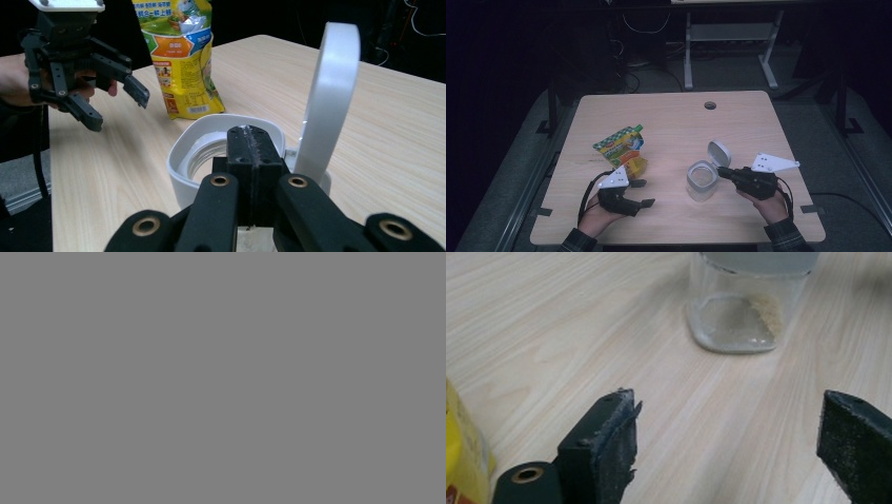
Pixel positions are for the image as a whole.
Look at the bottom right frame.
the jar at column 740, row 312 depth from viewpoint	0.204 metres
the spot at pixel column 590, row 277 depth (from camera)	0.290 metres
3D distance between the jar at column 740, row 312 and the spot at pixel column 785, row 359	0.058 metres
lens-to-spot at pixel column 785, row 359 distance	0.232 metres
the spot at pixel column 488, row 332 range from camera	0.237 metres
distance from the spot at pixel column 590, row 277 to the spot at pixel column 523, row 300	0.060 metres
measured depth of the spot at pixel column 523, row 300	0.263 metres
